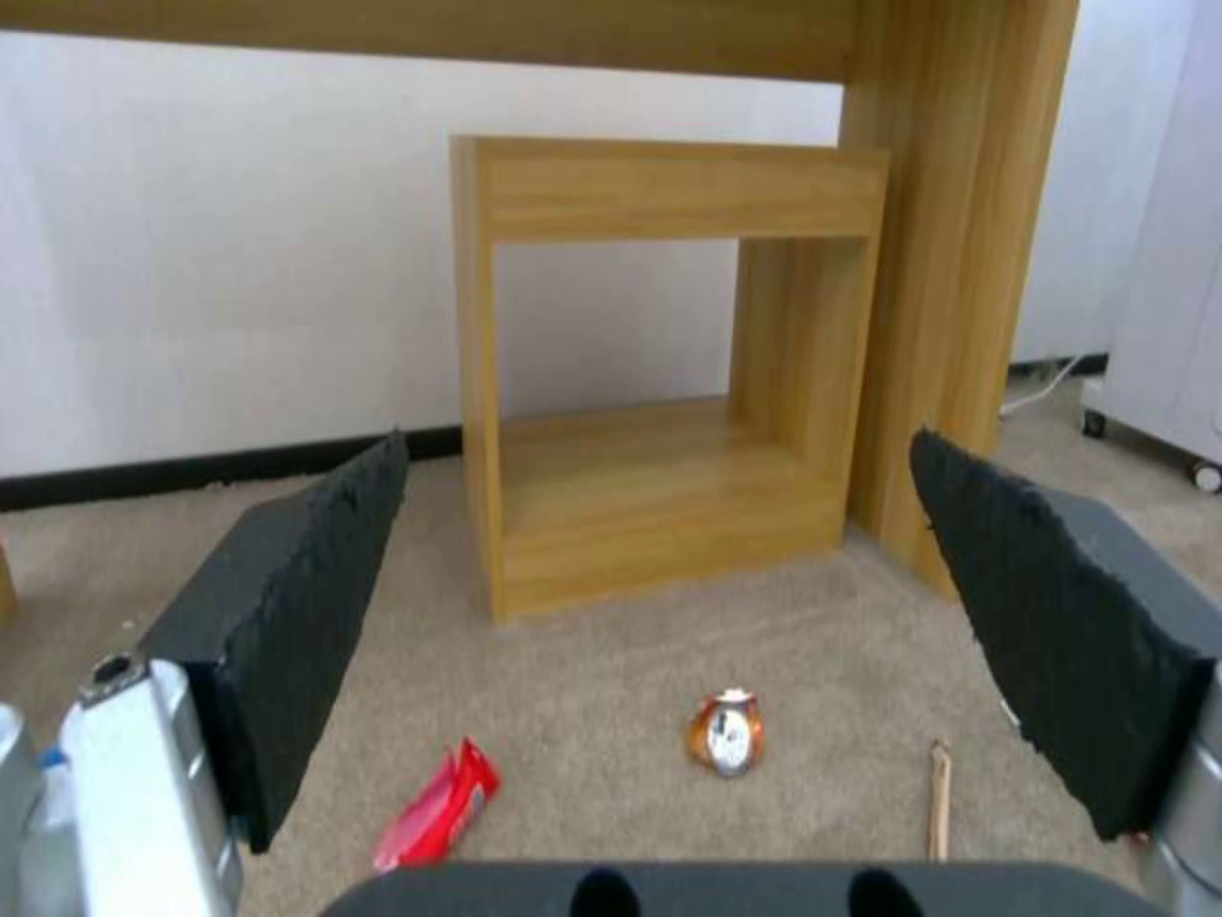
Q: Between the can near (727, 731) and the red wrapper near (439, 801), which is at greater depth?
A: I'd go with the can.
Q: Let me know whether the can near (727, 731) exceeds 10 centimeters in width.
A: no
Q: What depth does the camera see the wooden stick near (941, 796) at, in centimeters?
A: 65.3 centimeters or so.
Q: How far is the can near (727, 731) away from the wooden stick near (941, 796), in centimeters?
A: They're about 23.0 centimeters apart.
